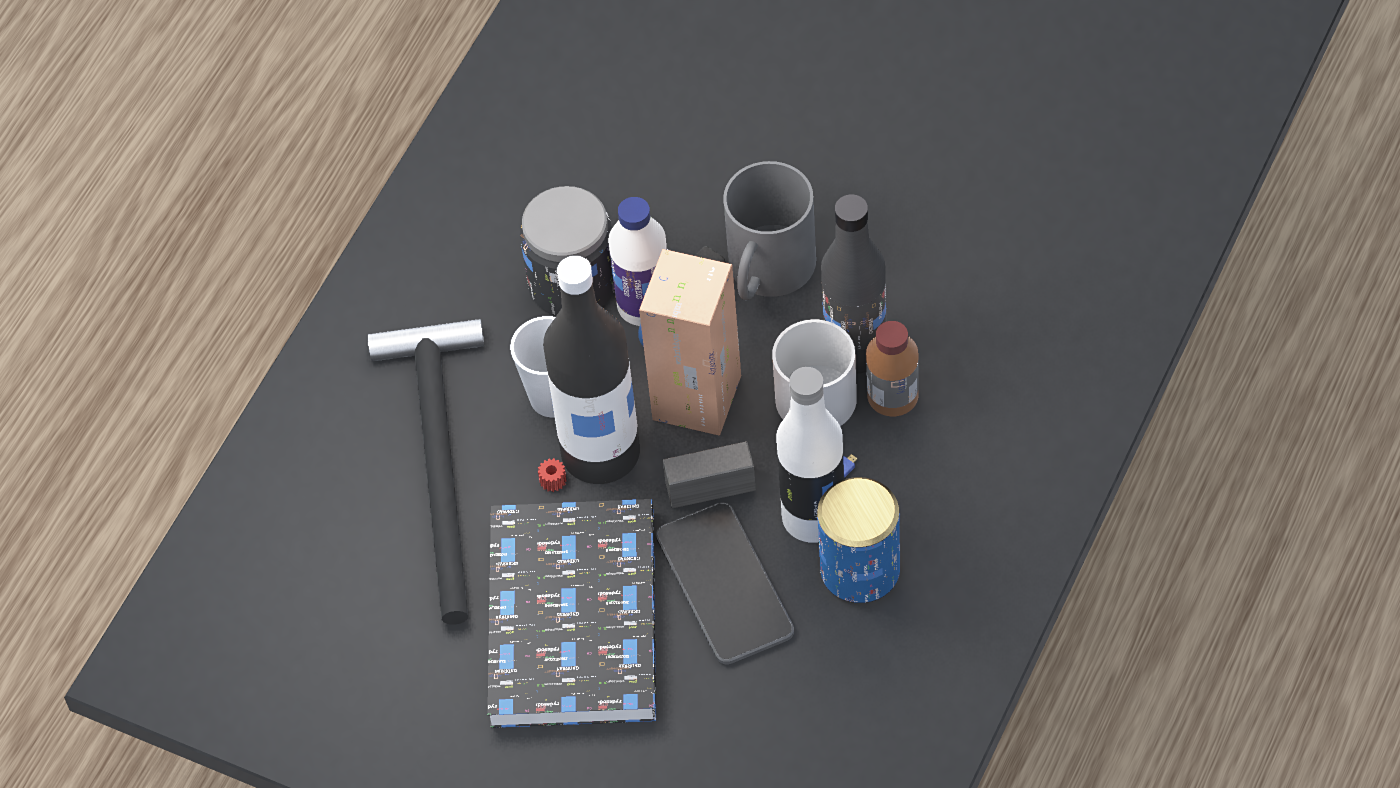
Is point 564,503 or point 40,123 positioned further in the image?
point 40,123

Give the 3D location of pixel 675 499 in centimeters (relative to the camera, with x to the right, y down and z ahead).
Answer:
(-2.3, 9.9, 342.8)

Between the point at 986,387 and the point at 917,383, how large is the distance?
7.4cm

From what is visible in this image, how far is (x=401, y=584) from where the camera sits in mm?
3413

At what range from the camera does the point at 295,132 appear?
446.8cm

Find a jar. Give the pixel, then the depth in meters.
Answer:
(564, 235), 3.489 meters

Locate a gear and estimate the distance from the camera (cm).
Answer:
[552,475], 344.7 cm

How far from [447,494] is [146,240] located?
3.556 ft

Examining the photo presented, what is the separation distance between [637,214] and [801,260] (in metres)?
0.190

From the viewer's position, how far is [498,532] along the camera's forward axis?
3.409 m

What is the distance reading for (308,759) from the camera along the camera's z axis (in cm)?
331.8

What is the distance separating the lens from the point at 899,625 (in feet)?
11.024

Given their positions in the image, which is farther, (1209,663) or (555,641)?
(1209,663)

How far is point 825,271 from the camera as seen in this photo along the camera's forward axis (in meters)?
3.404

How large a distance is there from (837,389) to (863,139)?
34.9cm

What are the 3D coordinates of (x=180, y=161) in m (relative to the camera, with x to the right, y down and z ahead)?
(-0.634, -0.284, 4.454)

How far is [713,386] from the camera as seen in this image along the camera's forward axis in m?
3.411

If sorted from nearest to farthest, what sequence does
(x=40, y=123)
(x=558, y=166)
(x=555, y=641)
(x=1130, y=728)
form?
(x=555, y=641) → (x=558, y=166) → (x=1130, y=728) → (x=40, y=123)

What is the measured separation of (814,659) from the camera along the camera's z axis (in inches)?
131.72
